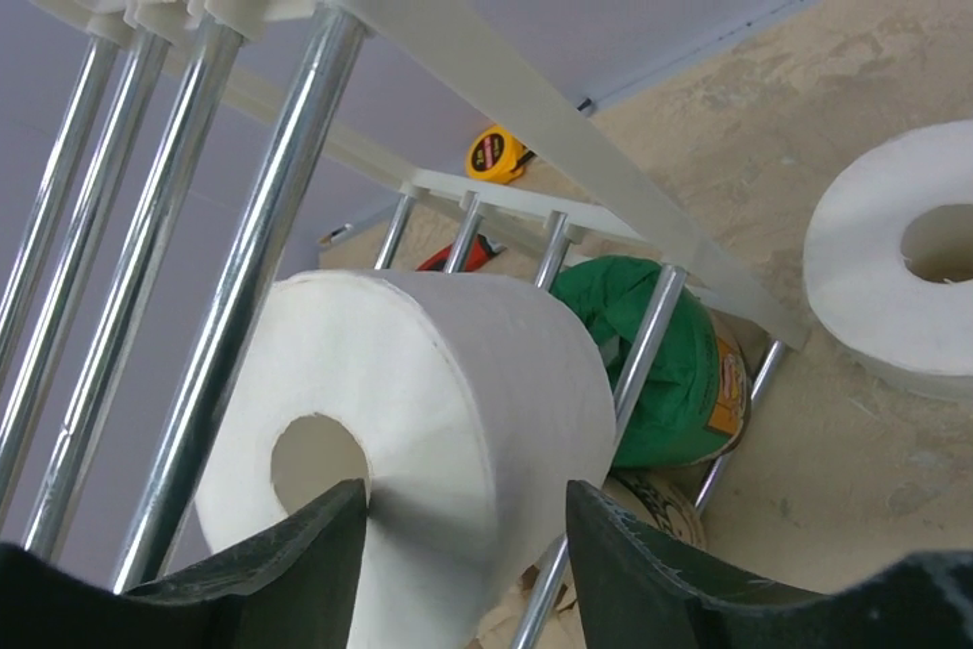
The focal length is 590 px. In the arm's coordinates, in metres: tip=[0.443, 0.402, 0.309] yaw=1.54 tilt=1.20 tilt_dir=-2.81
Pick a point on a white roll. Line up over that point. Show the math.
White roll: at (422, 381)
Spot straight below the gripper: (464, 476)
Error right in the image ≈ 0.003 m
Error up in the image ≈ 0.020 m
Image right, in the arm's axes = (cos(yaw), sin(yaw)) = (cos(1.54), sin(1.54)) = (0.031, 1.000)
Image up, in the arm's axes = (-sin(yaw), cos(yaw)) = (-1.000, 0.031)
Move = error right × image right + error up × image up = 0.003 × (0.031, 1.000) + 0.020 × (-1.000, 0.031) = (-0.020, 0.004) m
Goal = tip + move = (0.443, 0.402) + (-0.020, 0.004) = (0.423, 0.406) m
Length of the move = √((-0.020)² + 0.004²) = 0.02040 m
Already lined up (within 0.02 m)? 0.02040 ≥ 0.02, so no
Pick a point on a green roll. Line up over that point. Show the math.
Green roll: at (684, 426)
Spot straight below the gripper: (464, 476)
Error right in the image ≈ -0.002 m
Error up in the image ≈ 0.031 m
Image right, in the arm's axes = (cos(yaw), sin(yaw)) = (cos(1.54), sin(1.54)) = (0.031, 1.000)
Image up, in the arm's axes = (-sin(yaw), cos(yaw)) = (-1.000, 0.031)
Move = error right × image right + error up × image up = -0.002 × (0.031, 1.000) + 0.031 × (-1.000, 0.031) = (-0.031, -0.001) m
Goal = tip + move = (0.443, 0.402) + (-0.031, -0.001) = (0.412, 0.401) m
Length of the move = √((-0.031)² + (-0.001)²) = 0.031 m
Already lined up (within 0.02 m)? 0.031 ≥ 0.02, so no
